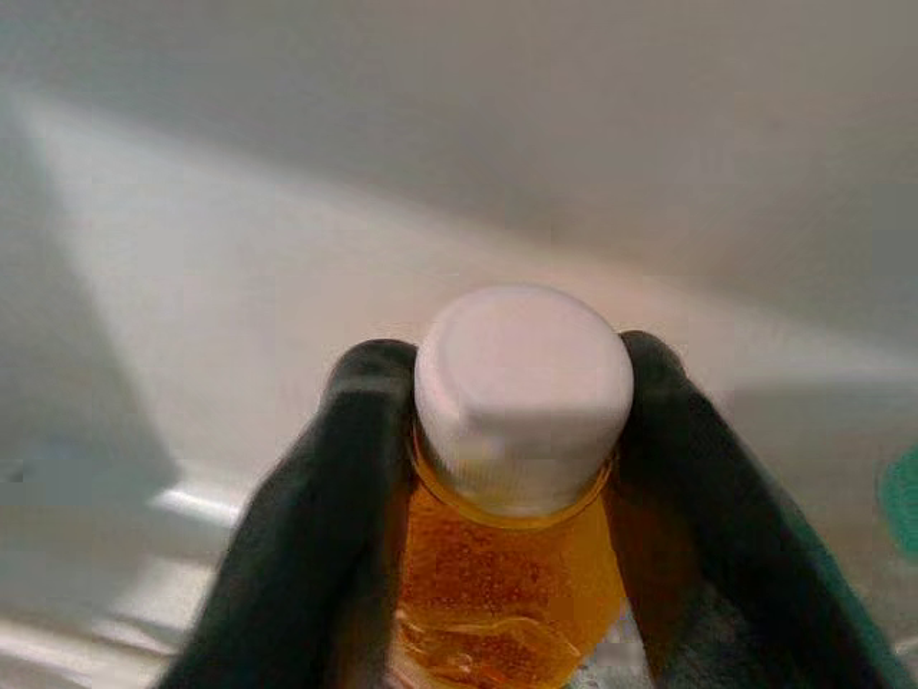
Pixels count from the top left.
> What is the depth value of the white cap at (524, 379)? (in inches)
2.8 in.
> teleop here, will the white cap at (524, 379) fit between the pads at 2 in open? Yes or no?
Yes.
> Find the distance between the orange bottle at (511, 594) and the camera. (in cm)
9.4 cm.
